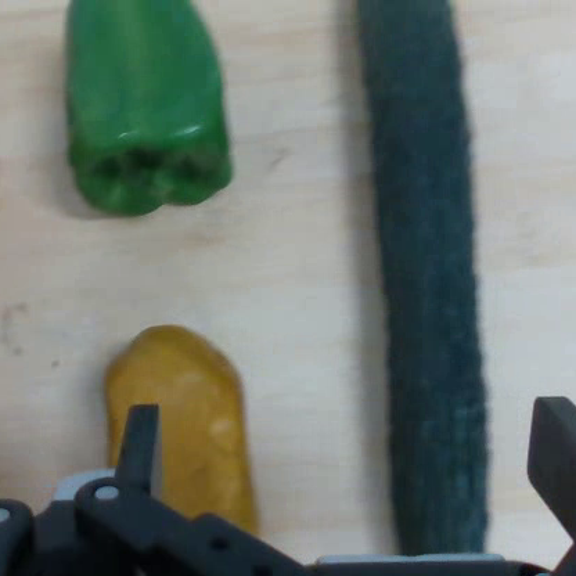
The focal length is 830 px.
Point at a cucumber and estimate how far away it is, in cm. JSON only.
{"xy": [428, 265], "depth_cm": 31.0}
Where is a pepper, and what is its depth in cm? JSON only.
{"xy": [146, 101], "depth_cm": 30.0}
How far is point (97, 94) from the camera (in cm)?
30.2
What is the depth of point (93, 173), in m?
0.312
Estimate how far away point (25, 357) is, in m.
0.337
